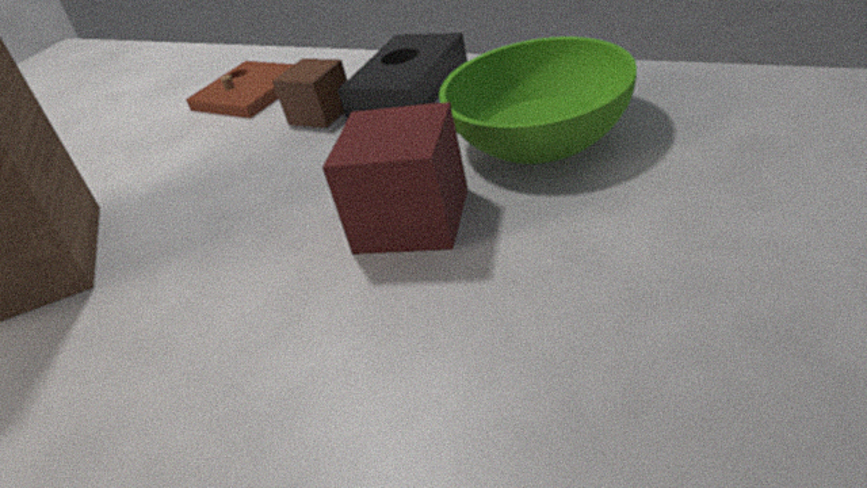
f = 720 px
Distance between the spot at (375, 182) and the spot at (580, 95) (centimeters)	15.8
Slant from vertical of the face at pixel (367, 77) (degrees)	90
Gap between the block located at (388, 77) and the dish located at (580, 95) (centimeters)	3.1
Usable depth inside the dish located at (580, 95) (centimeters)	2.9
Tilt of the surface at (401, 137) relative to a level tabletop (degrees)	0
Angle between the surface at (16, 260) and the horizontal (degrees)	90
